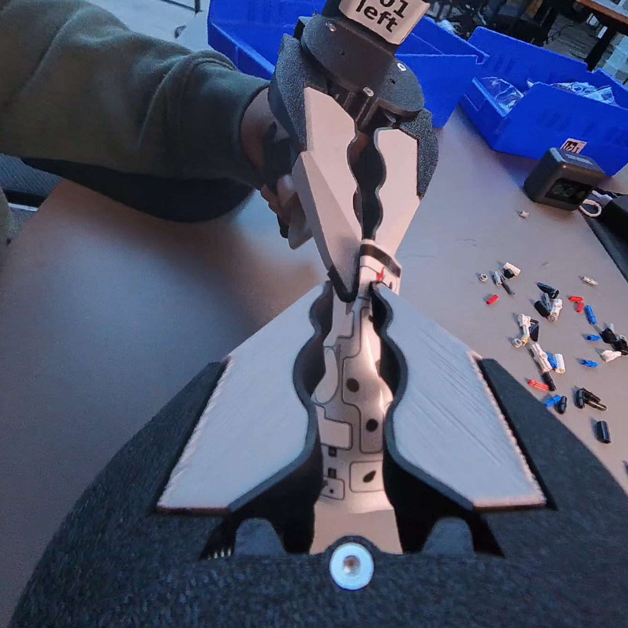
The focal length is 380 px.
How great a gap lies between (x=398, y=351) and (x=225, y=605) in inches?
2.57

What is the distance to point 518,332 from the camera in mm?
317

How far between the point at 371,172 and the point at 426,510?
0.522ft

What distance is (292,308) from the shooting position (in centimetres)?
11.8

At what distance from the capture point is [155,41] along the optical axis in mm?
285

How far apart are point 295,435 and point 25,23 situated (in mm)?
346

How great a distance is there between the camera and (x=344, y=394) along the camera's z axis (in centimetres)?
14.7

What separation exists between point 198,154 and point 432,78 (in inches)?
13.23

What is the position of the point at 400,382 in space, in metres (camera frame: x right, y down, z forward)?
(0.024, 0.019, 0.098)

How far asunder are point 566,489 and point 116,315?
0.837 feet

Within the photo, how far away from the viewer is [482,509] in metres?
0.06

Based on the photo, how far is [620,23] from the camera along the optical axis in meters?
2.41

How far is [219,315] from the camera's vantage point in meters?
0.27

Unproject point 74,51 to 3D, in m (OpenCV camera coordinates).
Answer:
(-0.156, -0.175, 0.279)

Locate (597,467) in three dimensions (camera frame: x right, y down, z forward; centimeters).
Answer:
(5.3, 2.9, 6.3)

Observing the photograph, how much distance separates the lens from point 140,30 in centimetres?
224.3

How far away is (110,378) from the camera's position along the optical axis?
0.23m
